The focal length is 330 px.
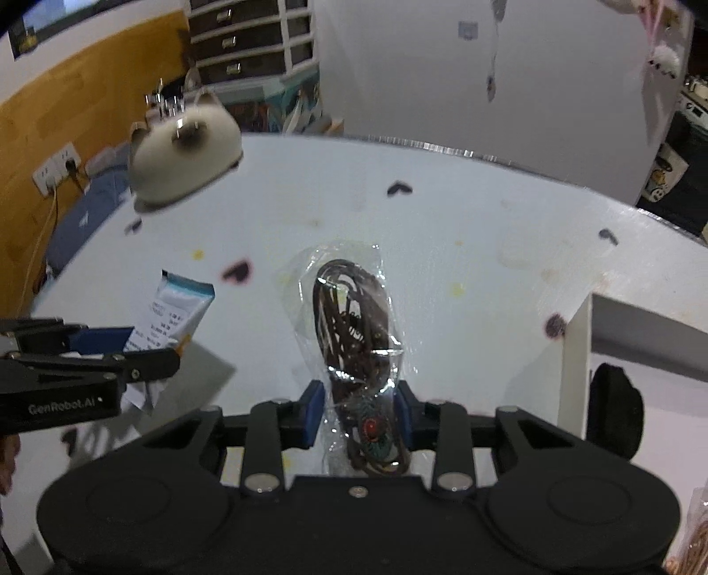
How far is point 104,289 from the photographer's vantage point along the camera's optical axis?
0.301 metres

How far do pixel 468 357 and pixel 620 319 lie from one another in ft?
0.430

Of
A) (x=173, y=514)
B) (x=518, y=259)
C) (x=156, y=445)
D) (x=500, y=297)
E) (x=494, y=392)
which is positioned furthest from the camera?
(x=518, y=259)

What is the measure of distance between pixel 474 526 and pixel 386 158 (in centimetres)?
42.7

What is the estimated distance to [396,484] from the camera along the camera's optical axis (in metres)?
0.057

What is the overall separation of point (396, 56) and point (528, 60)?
1.304ft

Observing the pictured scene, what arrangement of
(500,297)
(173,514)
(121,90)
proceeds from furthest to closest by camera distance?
(121,90) > (500,297) > (173,514)

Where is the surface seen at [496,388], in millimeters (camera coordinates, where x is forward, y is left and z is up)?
(216, -97, -58)

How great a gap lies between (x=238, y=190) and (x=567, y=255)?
0.393m

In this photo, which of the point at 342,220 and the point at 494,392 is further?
the point at 342,220

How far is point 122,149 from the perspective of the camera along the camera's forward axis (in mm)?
711

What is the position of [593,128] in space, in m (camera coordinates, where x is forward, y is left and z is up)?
(0.696, -0.702, 0.540)

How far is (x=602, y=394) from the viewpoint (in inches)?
6.80

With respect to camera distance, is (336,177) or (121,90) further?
(121,90)

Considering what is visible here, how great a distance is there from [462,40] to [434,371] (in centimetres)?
94.7

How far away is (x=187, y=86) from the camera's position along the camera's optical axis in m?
0.841

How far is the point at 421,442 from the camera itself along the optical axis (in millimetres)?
91

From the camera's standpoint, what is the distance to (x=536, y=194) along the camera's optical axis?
0.346 meters

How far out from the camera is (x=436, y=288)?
0.890 ft

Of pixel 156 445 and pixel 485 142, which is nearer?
pixel 156 445

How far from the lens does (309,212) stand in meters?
0.343

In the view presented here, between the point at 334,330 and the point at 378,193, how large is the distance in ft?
0.831

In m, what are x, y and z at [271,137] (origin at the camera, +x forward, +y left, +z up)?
(0.475, 0.146, 0.279)
